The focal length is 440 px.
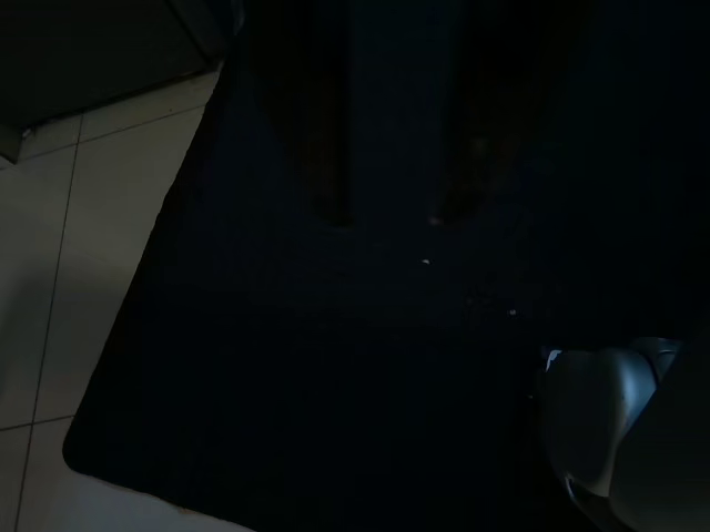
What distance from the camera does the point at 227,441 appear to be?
1.806 feet

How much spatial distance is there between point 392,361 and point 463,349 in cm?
8.6

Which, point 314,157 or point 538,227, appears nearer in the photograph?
point 314,157

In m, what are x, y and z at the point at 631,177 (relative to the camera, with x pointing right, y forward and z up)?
(0.352, 0.554, 0.125)

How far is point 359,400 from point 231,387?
17.5 cm

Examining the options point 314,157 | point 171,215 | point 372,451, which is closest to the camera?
point 314,157

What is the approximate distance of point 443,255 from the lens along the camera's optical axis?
0.568m

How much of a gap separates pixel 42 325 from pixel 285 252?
1.571 ft

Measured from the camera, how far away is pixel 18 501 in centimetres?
63.5

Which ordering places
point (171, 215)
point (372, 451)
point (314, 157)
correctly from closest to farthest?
point (314, 157), point (372, 451), point (171, 215)

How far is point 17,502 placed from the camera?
63.6cm

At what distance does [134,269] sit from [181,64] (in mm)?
453

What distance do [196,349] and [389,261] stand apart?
295mm

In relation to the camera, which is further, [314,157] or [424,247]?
[424,247]

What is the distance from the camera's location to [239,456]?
541 millimetres

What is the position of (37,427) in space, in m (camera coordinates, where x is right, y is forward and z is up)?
(-0.499, 0.676, -0.237)

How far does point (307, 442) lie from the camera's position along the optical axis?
0.523m

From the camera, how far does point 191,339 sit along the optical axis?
0.619 meters

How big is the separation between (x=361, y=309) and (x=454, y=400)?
16.1cm

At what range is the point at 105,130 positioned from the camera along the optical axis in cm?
90.4

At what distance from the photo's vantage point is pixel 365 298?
1.887 ft

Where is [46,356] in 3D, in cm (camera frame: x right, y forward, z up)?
(-52.1, 72.7, -13.6)

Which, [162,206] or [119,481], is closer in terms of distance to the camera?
[119,481]
